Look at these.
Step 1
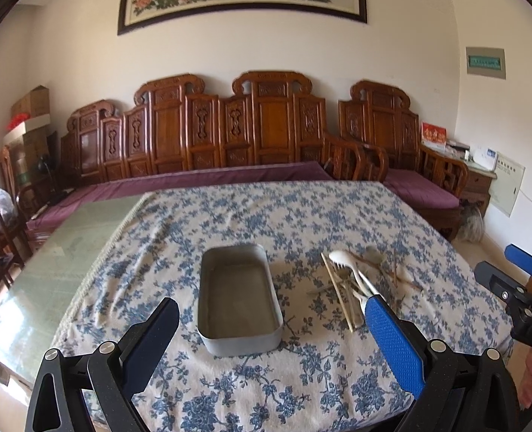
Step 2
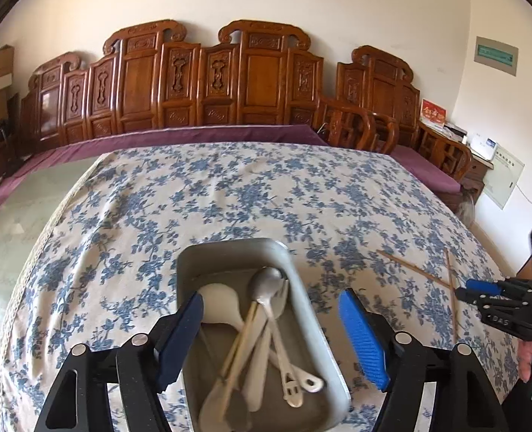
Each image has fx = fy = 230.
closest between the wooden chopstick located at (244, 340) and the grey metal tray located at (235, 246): The wooden chopstick.
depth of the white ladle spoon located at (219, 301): 229 millimetres.
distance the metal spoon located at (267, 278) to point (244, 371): 108 millimetres.
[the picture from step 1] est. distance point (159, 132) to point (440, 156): 1944 millimetres.
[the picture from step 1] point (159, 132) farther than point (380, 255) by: 901 millimetres.
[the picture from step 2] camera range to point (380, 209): 450 millimetres.
